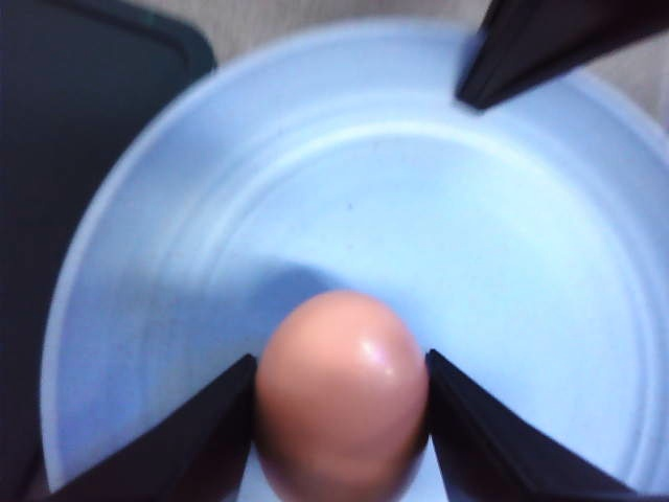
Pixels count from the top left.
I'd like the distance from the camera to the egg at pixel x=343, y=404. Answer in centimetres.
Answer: 10.1
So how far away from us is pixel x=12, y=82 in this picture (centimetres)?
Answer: 22.3
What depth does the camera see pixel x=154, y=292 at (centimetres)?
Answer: 14.5
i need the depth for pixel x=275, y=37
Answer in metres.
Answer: 0.241
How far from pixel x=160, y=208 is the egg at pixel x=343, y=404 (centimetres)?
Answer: 8.5
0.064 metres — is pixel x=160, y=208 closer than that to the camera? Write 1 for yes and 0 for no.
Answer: 0
